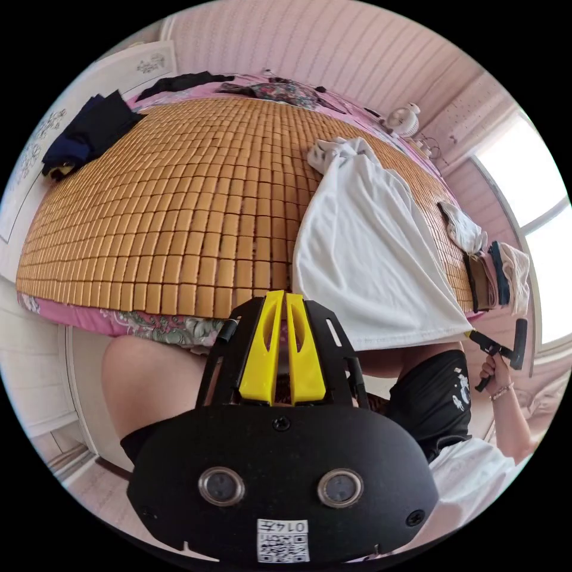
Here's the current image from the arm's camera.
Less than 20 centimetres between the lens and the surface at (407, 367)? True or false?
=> false
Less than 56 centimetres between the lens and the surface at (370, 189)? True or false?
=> true
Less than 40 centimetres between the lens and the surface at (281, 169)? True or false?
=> true
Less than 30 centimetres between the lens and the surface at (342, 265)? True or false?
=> true
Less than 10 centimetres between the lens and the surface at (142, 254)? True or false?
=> false
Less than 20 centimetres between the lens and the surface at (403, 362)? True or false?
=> false
